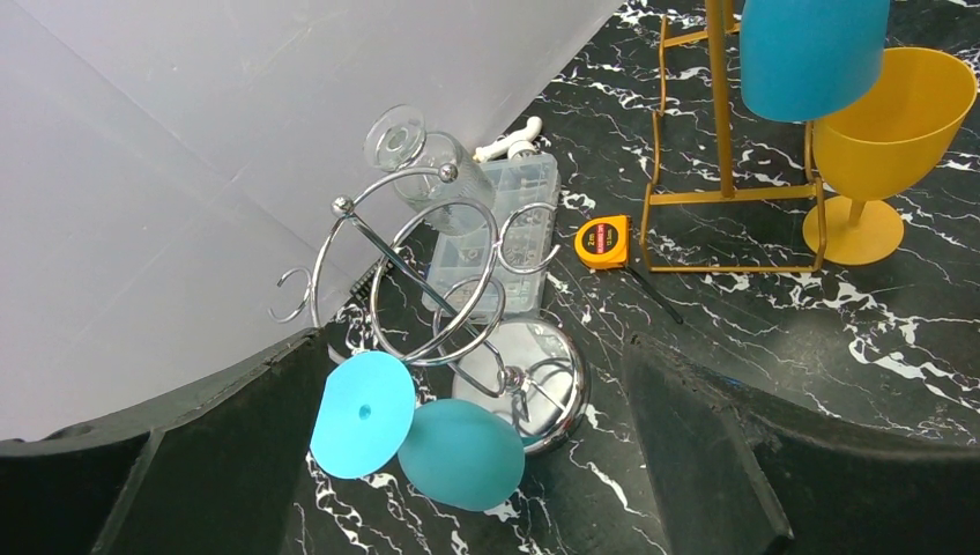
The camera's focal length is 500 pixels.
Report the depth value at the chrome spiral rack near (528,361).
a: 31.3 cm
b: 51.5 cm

b

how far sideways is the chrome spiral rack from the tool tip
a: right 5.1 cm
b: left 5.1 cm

a

